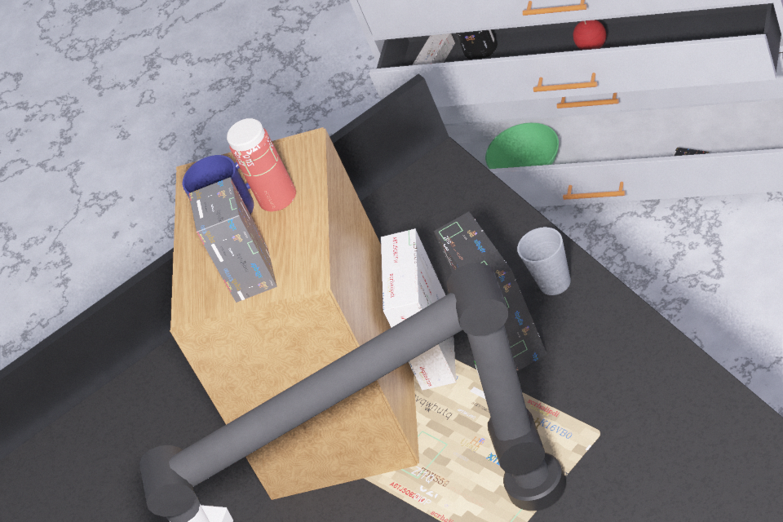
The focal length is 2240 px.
### At what distance from the camera does the jar at (261,165) appear?
334 centimeters

### Estimate the camera's range to the cup at (546,259).
364 centimeters

### camera-to-spot at pixel (561,210) minus camera-to-box at (411,295)?
121 centimeters

